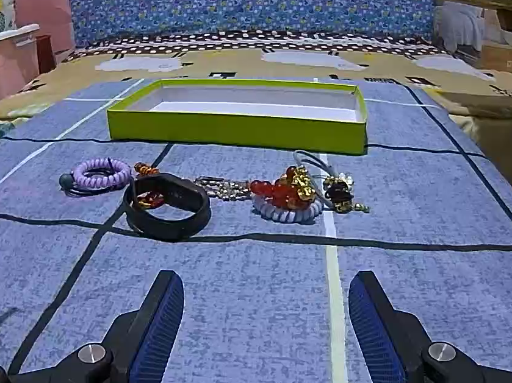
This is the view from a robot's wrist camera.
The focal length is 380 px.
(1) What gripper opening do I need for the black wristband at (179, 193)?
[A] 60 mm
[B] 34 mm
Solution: A
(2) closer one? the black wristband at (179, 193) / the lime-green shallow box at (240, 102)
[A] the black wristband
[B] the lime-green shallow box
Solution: A
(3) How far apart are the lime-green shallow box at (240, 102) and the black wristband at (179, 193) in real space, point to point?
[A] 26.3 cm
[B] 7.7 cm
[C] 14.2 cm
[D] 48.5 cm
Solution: A
